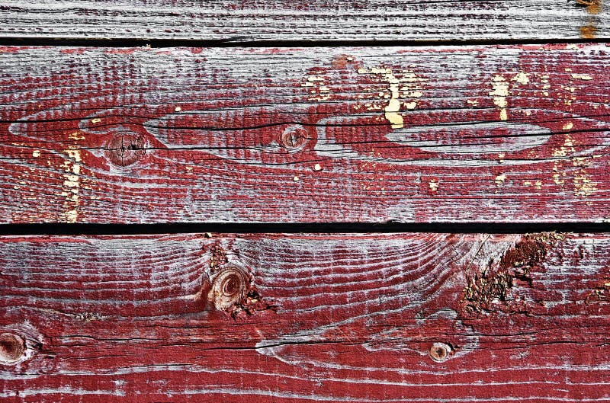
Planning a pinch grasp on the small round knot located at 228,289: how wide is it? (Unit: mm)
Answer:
34 mm
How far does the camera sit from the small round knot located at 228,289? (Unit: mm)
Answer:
713 mm
